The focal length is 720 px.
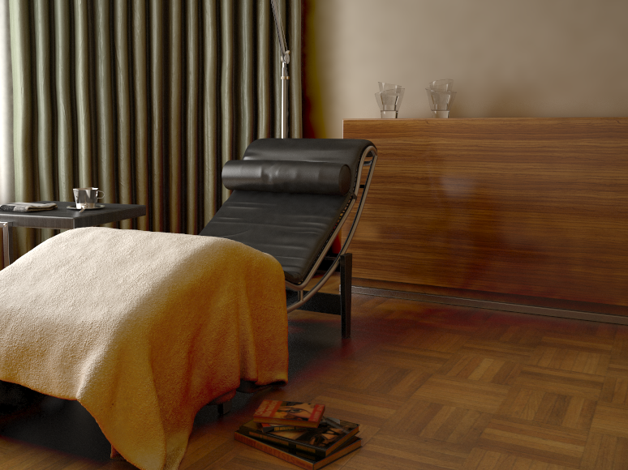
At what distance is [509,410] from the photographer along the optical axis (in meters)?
2.19

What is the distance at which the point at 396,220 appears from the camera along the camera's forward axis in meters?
3.57

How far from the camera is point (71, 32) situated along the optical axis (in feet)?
11.8

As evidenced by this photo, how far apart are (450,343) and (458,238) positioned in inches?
28.4

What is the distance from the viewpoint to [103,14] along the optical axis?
354 cm

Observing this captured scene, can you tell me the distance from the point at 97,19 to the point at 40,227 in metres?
1.46

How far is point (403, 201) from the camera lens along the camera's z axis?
354 centimetres

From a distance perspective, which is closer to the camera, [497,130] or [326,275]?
[326,275]

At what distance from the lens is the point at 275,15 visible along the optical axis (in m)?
3.30

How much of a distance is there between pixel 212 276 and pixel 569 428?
109 centimetres

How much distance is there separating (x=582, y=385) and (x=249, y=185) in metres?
1.49

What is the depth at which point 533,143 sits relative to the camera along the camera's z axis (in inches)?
127

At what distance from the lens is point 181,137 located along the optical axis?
3.91 meters

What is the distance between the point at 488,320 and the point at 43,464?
2.05 m

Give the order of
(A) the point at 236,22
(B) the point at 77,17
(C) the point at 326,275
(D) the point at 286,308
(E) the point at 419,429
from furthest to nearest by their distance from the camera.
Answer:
(A) the point at 236,22 > (B) the point at 77,17 > (C) the point at 326,275 > (D) the point at 286,308 > (E) the point at 419,429

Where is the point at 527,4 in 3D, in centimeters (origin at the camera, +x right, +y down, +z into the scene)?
(107, -116, 359)

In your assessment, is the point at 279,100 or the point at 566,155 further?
the point at 279,100

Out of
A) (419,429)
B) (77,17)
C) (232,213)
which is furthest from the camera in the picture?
(77,17)

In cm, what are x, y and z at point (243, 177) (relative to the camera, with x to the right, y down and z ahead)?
(-30, -24, 303)

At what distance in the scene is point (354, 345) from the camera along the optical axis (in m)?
2.82

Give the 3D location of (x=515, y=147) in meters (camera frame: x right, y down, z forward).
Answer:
(0.91, -0.40, 3.28)

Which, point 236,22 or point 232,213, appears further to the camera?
point 236,22

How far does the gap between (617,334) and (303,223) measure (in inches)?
54.6
